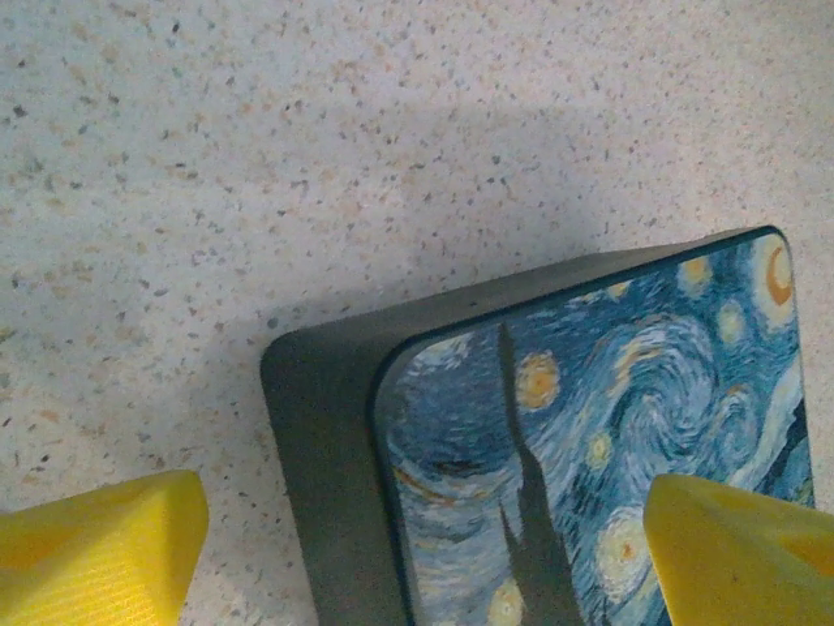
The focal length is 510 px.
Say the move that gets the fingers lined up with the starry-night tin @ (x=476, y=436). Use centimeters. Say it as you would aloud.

right by one centimetre, up by zero centimetres

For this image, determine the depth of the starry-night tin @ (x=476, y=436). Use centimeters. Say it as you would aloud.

ten centimetres

